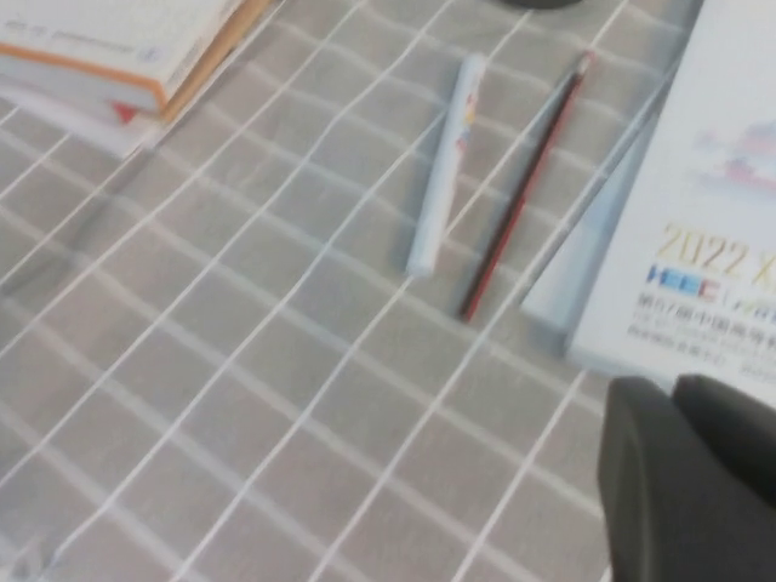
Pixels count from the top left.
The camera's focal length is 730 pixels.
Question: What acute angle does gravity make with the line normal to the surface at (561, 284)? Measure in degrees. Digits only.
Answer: 1

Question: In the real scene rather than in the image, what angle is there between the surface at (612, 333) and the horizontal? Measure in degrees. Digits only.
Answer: 2

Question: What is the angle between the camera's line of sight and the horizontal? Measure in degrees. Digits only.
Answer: 59

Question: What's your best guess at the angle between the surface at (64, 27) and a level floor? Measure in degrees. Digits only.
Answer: 1

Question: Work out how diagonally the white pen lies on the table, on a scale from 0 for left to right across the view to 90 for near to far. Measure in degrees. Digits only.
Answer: 76

